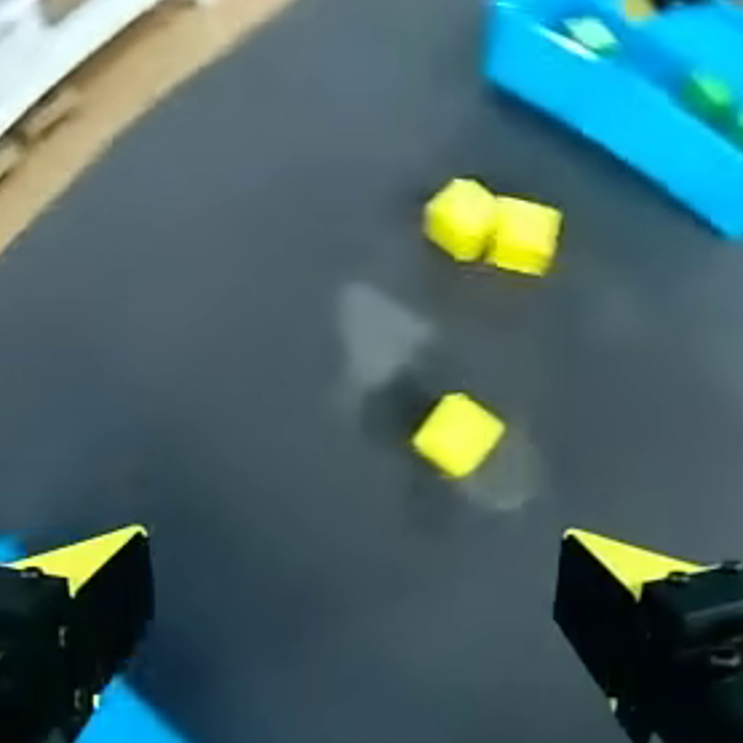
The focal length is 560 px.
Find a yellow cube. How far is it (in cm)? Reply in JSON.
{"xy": [461, 434], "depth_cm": 26.9}
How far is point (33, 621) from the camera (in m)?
0.067
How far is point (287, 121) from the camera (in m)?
0.376
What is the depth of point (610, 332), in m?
0.311
